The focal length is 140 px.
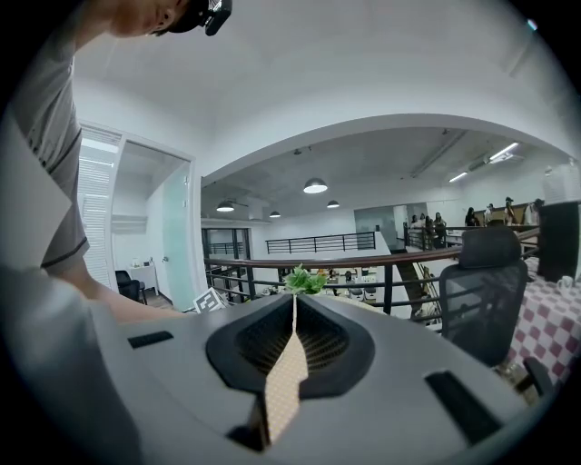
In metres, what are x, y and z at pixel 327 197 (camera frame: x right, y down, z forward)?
(1.647, -1.600, 6.533)

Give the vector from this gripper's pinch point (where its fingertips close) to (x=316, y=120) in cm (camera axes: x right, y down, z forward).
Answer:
(21.7, -107.2, 95.9)

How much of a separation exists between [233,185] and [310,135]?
4.816 metres

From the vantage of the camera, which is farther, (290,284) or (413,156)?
(413,156)

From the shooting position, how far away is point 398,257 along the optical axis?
35.50 inches

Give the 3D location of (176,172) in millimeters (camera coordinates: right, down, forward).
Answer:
(-1722, -853, 1565)

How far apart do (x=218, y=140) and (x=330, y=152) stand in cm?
304.1

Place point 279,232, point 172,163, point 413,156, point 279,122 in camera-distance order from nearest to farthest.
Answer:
point 279,122
point 172,163
point 413,156
point 279,232

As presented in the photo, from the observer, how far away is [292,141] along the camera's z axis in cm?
121.6

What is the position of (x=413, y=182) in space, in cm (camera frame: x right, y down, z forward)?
(552.1, -221.4, 494.4)

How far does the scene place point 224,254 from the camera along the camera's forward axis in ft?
22.104

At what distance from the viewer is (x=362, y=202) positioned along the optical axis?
597.6 centimetres

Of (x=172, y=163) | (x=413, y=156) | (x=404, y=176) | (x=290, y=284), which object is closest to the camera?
(x=290, y=284)

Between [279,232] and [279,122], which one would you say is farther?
[279,232]

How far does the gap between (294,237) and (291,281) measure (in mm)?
6748

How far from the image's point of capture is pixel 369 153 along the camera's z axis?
3.542 m

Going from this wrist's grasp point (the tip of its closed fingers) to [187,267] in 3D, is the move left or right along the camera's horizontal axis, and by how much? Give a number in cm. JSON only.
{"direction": "left", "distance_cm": 135.0}

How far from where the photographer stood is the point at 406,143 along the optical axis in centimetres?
288.3

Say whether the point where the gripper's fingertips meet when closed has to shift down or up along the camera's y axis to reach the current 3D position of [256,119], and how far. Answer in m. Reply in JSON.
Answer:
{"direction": "up", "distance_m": 1.402}

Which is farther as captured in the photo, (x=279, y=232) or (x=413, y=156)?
(x=279, y=232)

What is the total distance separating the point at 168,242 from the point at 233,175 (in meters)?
3.422

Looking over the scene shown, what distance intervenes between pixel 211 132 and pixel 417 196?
25.269 ft

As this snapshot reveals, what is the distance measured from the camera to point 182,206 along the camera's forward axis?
1.517m

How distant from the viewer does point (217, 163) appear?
5.203 feet

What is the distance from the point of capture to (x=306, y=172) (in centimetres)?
467.0

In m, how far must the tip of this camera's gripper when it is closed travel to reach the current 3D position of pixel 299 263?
1.136

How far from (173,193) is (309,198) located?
5.932 m
